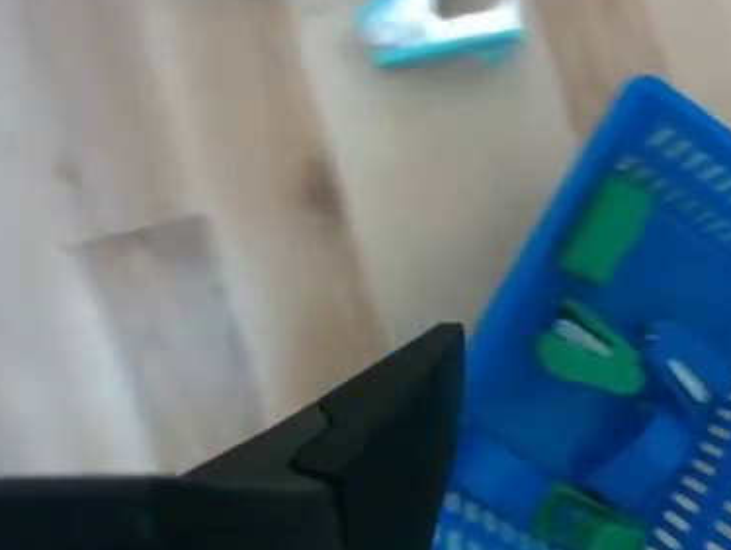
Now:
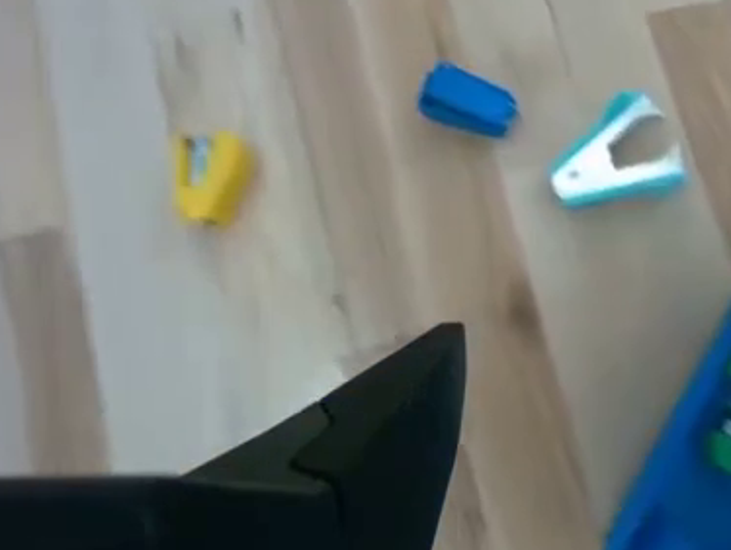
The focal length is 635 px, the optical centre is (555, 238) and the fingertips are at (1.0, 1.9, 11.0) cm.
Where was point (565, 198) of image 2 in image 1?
[377, 53]
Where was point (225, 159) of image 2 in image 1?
out of view
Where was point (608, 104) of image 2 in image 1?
out of view
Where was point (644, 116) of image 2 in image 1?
out of view
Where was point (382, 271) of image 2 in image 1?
[132, 137]
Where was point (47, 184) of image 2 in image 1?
out of view
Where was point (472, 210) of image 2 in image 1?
[255, 64]
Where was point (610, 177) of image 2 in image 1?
[433, 29]
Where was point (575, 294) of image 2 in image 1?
[389, 170]
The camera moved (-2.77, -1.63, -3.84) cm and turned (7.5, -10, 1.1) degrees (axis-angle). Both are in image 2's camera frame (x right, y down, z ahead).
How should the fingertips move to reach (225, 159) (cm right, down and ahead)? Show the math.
Same point in image 1: out of view, so can't triangulate
Depth by eye ≈ 25.1 cm
Right of the camera = (x − centre x) × depth ÷ focal length = (225 − 555) × 25.1 ÷ 635 = -13.0 cm
Down from the camera = (y − centre y) × depth ÷ focal length = (159 − 238) × 25.1 ÷ 635 = -3.1 cm
Offset = (right, down, depth) − fingertips = (-13.0, -3.1, 25.1) − (1.0, 1.9, 11.0) = (-14.0, -5.0, 14.1) cm
Is that point where the fingertips would close? no
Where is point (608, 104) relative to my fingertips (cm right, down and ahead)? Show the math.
Same point in image 1: out of view, so can't triangulate
Depth by eye ≈ 26.8 cm
Right of the camera = (x − centre x) × depth ÷ focal length = (608 − 555) × 26.8 ÷ 635 = 2.2 cm
Down from the camera = (y − centre y) × depth ÷ focal length = (104 − 238) × 26.8 ÷ 635 = -5.7 cm
Offset = (right, down, depth) − fingertips = (2.2, -5.7, 26.8) − (1.0, 1.9, 11.0) = (1.2, -7.6, 15.8) cm
Is that point where the fingertips would close? no
